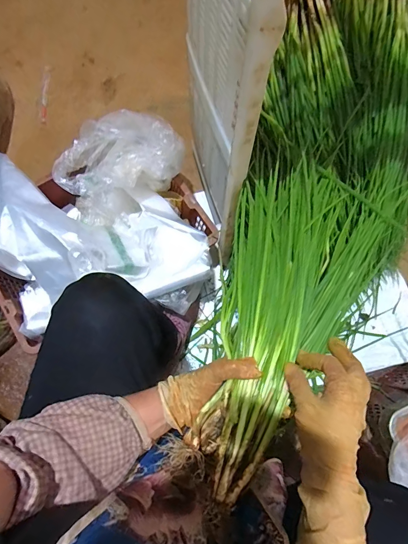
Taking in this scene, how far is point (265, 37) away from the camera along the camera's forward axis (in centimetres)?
32.8

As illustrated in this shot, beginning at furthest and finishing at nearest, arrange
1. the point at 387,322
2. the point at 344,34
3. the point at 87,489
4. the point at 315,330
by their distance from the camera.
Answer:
the point at 387,322, the point at 344,34, the point at 315,330, the point at 87,489

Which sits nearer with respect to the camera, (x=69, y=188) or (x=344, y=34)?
(x=344, y=34)

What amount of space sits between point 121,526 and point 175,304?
17.53 inches

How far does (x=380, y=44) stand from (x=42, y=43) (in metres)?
0.928

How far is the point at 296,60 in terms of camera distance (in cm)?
58.9

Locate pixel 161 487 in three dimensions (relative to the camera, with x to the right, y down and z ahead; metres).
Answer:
(-0.050, 0.254, 0.387)

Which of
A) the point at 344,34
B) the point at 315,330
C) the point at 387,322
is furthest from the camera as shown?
the point at 387,322

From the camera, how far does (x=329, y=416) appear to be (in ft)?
1.064

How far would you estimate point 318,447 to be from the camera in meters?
0.313

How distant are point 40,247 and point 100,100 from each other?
22.89 inches

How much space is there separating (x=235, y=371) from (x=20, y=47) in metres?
1.147

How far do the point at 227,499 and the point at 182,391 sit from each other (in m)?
0.118

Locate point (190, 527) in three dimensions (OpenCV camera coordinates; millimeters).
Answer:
(-16, 289, 369)

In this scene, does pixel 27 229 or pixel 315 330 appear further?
pixel 27 229

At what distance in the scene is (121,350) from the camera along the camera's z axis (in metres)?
0.408

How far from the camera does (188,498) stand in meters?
0.395

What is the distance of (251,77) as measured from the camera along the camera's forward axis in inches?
14.37

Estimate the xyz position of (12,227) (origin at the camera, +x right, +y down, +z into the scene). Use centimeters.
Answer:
(-34.5, -8.0, 59.4)

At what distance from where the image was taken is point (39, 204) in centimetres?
60.7

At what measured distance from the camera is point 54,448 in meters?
0.301

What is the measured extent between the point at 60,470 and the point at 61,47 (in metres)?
1.129
